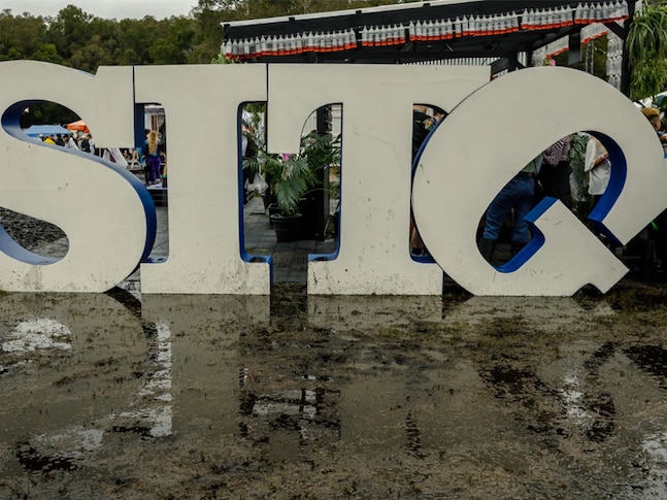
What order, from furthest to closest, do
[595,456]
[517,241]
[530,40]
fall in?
[530,40] → [517,241] → [595,456]

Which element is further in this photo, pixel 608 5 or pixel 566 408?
pixel 608 5

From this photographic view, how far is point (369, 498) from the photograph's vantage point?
345cm

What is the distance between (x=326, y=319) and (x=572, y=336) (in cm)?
192

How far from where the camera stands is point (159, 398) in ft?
15.3

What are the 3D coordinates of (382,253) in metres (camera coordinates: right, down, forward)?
(0.46, 0.03, 7.47)

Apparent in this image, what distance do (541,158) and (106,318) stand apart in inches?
198

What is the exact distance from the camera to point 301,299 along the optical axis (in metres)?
7.35

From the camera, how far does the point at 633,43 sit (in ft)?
41.1

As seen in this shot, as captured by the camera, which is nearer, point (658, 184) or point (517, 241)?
point (658, 184)

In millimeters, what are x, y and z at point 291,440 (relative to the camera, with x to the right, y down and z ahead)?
(-214, 962, 4057)

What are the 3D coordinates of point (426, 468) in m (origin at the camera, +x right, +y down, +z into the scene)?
(0.43, 1.02, 3.76)

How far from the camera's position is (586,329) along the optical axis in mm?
6385

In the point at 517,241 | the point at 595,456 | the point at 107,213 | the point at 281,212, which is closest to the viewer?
the point at 595,456

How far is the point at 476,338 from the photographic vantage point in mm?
6071

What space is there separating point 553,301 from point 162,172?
13625mm

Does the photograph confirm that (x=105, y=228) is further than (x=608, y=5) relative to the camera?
No

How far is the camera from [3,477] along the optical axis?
11.7ft

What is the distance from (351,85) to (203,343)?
2.88m

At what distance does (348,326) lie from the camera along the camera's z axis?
20.9 feet

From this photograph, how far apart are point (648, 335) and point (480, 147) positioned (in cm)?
221

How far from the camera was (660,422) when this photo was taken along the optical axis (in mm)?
4415

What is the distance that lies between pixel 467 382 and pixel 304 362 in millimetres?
1089
